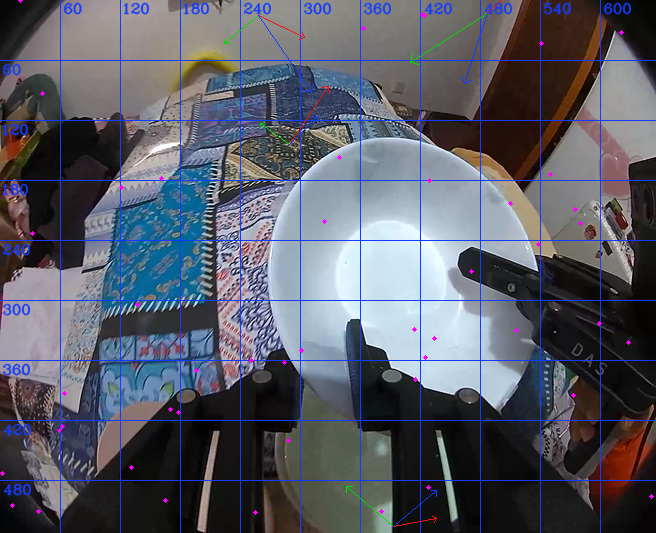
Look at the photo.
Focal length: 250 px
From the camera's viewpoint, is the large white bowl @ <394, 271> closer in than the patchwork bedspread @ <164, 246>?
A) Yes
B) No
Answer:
A
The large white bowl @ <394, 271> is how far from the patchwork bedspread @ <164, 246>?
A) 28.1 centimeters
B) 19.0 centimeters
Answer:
A
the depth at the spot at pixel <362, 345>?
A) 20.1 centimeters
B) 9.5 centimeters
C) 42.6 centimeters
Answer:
B
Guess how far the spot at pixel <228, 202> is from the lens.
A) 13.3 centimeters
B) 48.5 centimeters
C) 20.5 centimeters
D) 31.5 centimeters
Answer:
D
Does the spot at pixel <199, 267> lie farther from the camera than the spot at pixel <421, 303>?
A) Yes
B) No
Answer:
A
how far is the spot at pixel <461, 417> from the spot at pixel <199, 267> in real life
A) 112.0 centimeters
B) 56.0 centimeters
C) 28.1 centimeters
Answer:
C
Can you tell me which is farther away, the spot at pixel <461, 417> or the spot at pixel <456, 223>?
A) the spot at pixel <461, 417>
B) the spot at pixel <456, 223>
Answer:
B
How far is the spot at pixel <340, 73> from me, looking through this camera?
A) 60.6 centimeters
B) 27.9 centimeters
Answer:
A
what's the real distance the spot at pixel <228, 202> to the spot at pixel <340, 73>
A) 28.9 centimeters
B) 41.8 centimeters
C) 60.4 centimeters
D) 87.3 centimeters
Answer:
C
